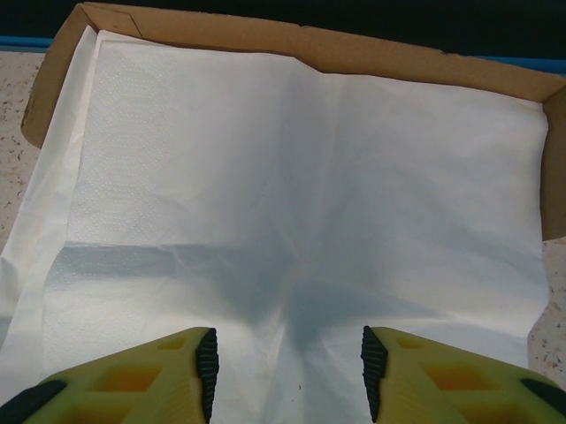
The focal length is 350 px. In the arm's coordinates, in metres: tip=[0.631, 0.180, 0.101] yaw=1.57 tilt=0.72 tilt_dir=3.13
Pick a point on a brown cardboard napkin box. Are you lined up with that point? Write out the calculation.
Brown cardboard napkin box: at (329, 50)
Going straight down, the gripper lands at: (288, 334)
Offset right in the picture ≈ 0.019 m
Offset up in the picture ≈ 0.116 m
Picture right, in the arm's axes = (cos(yaw), sin(yaw)) = (cos(1.57), sin(1.57)) = (0.001, 1.000)
Picture up, in the arm's axes = (-sin(yaw), cos(yaw)) = (-1.000, 0.001)
Move = offset right × picture right + offset up × picture up = 0.019 × (0.001, 1.000) + 0.116 × (-1.000, 0.001) = (-0.116, 0.019) m
Target = tip + move = (0.631, 0.180) + (-0.116, 0.019) = (0.515, 0.199) m
Distance to move = √((-0.116)² + 0.019²) = 0.118 m
Lined up (within 0.02 m)? 0.118 ≥ 0.02, so no
